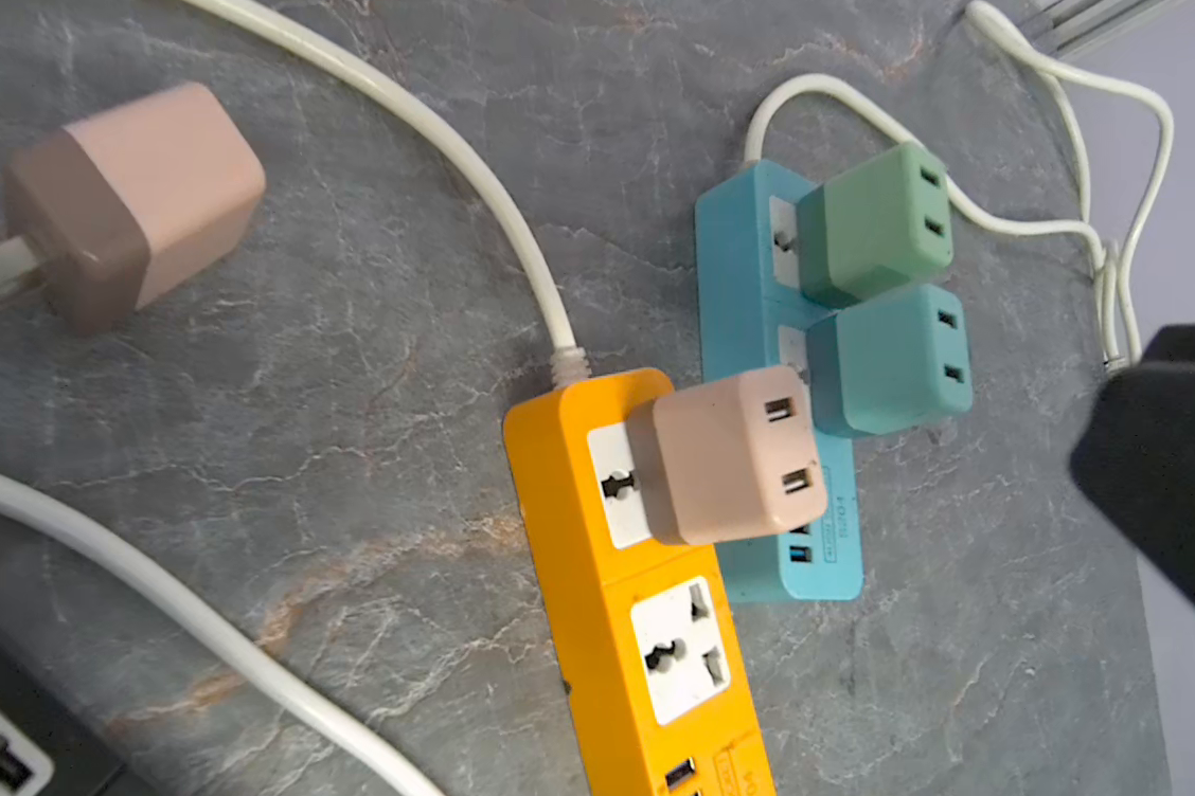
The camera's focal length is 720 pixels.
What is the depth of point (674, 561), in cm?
22.0
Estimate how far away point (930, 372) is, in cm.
23.3
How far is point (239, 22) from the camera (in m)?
0.201
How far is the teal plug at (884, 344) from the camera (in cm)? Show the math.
Physical size ≈ 4.4 cm
Edges: (878, 296), (897, 429)
Size in the image = √((897 − 878)² + (429 − 296)²) = 134 px
Distance = focal length × physical size ÷ size in the image = 720 × 4.4 ÷ 134 = 23.6 cm
